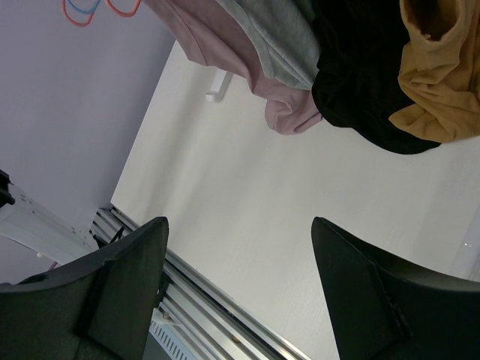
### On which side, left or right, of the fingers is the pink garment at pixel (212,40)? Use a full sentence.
The pink garment at pixel (212,40) lies to the gripper's left.

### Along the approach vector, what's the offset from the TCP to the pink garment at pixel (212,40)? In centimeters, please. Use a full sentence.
In the gripper's forward direction, the gap from the tips to the pink garment at pixel (212,40) measures 36.3 cm.

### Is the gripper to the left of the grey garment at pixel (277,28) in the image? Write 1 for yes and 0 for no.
1

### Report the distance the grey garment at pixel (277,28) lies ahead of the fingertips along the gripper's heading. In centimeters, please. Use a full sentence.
The grey garment at pixel (277,28) lies ahead of the gripper tips, along the gripper axis, by 30.0 cm.

